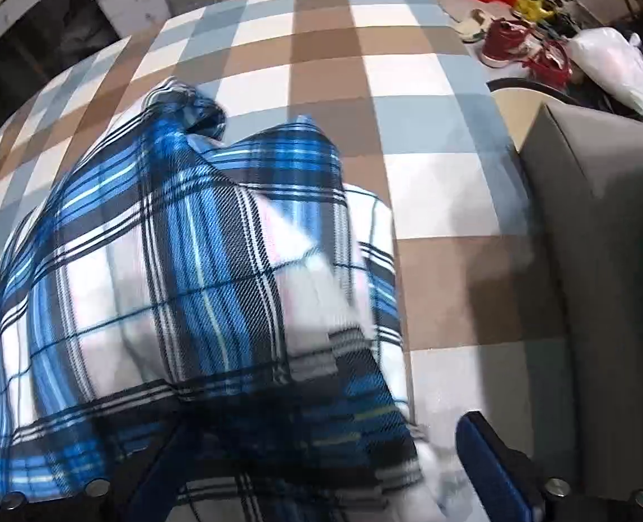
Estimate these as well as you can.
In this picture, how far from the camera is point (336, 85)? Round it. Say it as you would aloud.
Twenty-five centimetres.

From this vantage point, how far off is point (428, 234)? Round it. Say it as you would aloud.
Nineteen centimetres.

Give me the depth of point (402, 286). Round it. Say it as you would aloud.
Eighteen centimetres.

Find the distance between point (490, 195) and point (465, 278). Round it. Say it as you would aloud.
Six centimetres.

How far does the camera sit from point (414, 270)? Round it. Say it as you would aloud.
Eighteen centimetres.

